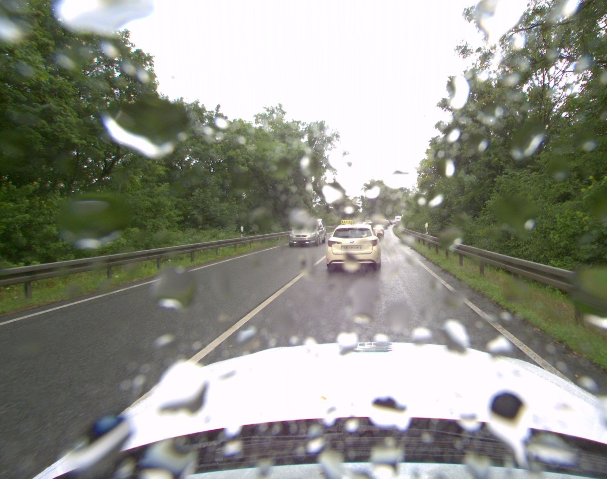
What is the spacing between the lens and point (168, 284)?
8.94 m

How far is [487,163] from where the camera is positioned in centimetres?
1713

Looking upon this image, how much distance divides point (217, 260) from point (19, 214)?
228 inches

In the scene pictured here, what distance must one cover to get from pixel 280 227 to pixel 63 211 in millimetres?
21025

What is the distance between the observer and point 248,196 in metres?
33.9

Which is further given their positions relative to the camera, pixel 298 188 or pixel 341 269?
pixel 298 188

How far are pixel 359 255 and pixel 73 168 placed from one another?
45.5 ft

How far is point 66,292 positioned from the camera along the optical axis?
28.1 ft

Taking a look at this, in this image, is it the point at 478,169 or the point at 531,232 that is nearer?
the point at 531,232

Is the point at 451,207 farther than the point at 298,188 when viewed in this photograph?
No

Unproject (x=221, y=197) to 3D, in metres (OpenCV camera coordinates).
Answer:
(-5.60, -2.97, 24.48)

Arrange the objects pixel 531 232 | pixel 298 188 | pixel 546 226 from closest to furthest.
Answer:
1. pixel 546 226
2. pixel 531 232
3. pixel 298 188

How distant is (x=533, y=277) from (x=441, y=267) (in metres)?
4.61

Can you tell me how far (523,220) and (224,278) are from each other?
8.98 meters

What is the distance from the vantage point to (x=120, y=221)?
15.3 meters

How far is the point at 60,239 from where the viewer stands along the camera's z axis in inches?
460

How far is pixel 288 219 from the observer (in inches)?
1460

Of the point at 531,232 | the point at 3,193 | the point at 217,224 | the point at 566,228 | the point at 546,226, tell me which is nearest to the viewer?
the point at 566,228

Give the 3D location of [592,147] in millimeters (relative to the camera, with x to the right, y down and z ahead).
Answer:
(8746, -2741, 8332)

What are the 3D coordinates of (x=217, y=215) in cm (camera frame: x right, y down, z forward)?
(-518, -152, 2170)

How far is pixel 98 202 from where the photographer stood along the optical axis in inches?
533

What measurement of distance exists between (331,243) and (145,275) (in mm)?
5466

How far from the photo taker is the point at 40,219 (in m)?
11.3
